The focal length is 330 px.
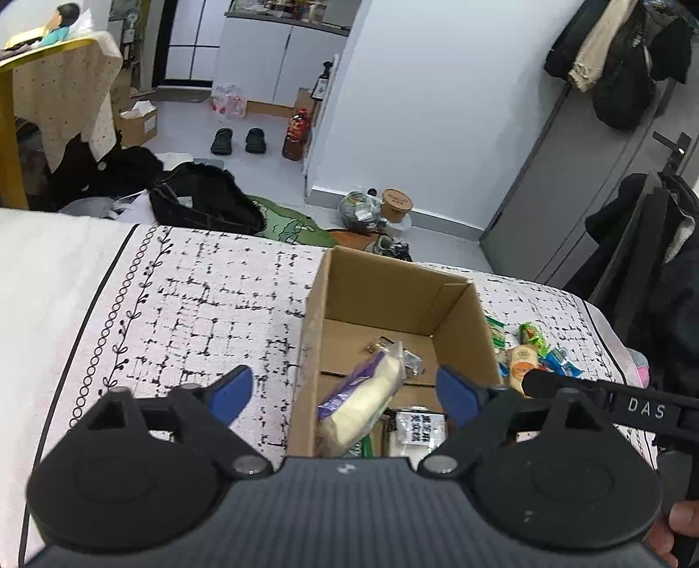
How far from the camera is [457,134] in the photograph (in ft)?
3.995

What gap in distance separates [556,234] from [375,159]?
833 mm

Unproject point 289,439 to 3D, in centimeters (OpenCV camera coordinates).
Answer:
(-4.5, 12.0, 24.3)

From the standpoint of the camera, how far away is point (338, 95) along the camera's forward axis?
3.551ft

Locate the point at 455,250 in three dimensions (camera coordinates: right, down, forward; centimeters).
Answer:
(53.9, -19.9, 150.7)

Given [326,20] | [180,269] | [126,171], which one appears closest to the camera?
[180,269]

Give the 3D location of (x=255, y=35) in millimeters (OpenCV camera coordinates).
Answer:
(-623, -1785, 1681)

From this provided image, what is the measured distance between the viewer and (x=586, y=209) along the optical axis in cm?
96.6

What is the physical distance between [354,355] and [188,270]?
0.217 meters

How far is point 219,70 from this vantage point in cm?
183.4

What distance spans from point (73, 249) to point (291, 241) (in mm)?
888

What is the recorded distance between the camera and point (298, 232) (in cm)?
123.2

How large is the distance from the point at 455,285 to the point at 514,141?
1.311 m

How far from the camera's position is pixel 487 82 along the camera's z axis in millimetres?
1033

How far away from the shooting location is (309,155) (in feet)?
4.804

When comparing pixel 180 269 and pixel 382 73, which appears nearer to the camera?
pixel 180 269

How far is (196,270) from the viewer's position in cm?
35.8

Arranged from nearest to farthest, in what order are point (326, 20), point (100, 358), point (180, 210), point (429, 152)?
point (100, 358) < point (180, 210) < point (429, 152) < point (326, 20)

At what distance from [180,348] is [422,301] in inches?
10.05

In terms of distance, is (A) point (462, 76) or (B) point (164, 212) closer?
(B) point (164, 212)

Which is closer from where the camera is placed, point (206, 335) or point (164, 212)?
point (206, 335)

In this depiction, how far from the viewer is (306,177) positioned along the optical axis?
146.7cm

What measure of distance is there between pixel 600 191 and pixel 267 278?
1222 millimetres
